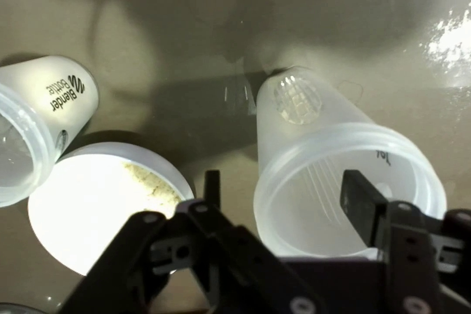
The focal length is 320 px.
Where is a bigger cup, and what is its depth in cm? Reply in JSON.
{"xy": [22, 105], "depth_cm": 20.3}
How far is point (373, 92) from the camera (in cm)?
31.6
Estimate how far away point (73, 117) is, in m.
0.263
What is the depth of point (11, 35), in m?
0.299
